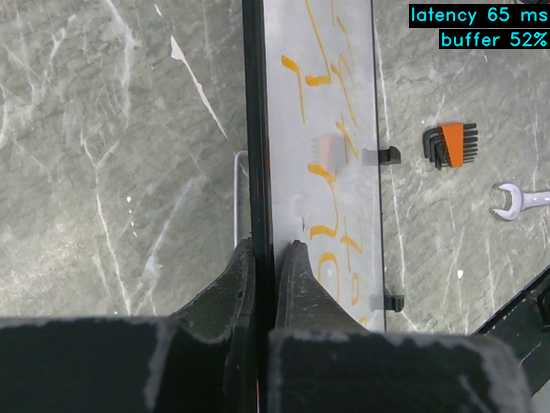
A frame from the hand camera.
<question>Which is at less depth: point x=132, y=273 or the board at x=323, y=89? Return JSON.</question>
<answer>{"value": "board at x=323, y=89"}</answer>
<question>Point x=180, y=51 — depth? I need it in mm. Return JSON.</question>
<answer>{"value_mm": 359}</answer>
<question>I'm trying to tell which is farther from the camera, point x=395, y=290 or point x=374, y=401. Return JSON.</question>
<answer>{"value": "point x=395, y=290"}</answer>
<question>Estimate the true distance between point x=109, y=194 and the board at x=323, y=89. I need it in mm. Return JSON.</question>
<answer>{"value_mm": 226}</answer>
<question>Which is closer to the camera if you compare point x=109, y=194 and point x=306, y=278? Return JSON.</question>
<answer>{"value": "point x=306, y=278"}</answer>
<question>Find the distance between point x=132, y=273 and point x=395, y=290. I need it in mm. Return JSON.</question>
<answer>{"value_mm": 268}</answer>
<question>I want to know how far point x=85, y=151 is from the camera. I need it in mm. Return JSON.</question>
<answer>{"value_mm": 334}</answer>
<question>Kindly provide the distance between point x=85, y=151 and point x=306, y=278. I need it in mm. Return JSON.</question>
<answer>{"value_mm": 287}</answer>
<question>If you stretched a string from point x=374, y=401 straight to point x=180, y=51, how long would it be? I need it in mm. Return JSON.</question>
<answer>{"value_mm": 373}</answer>
